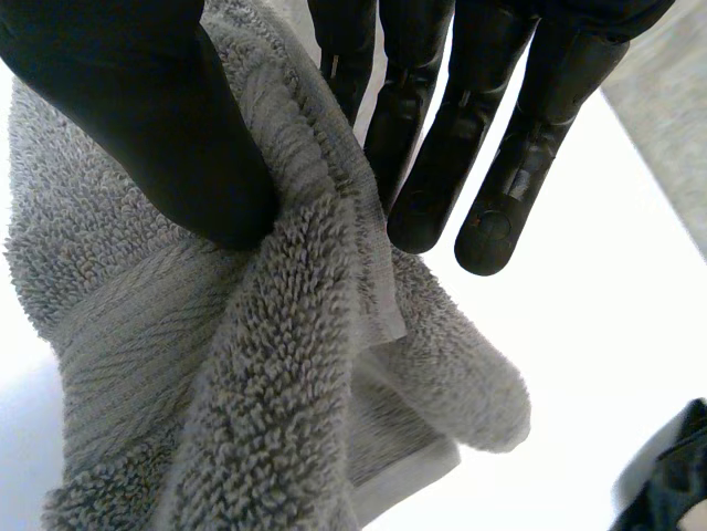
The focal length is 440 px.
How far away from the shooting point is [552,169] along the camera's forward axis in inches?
17.69

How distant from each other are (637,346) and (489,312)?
0.19 m

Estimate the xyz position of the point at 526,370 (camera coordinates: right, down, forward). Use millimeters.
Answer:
(126, 77, 309)

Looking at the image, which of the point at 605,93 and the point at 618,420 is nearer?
the point at 618,420

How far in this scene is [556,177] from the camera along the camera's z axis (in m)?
0.45

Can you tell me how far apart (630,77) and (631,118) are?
0.06 metres

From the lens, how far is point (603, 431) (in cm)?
32.4

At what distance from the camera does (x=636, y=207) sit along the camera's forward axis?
1.732 ft

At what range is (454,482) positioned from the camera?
0.24 meters

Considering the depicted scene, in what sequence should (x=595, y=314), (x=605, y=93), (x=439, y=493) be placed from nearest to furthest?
(x=439, y=493) < (x=595, y=314) < (x=605, y=93)

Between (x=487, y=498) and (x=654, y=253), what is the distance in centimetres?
39.7

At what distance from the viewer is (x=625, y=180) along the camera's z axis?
546 mm

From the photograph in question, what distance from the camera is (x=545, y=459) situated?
0.934 feet

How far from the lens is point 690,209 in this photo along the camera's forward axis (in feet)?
1.87

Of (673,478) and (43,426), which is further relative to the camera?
(673,478)

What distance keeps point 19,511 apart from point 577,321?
0.38m

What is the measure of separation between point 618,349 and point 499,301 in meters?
0.14

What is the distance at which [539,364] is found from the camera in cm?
32.0

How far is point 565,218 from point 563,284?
80 millimetres

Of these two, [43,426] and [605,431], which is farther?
[605,431]

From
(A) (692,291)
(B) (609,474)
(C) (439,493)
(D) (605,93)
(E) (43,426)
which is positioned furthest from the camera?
(D) (605,93)

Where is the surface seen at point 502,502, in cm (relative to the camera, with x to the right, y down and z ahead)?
(9.0, 14.2, 25.5)

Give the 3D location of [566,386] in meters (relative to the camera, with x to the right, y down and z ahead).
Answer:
(0.162, 0.093, 0.324)
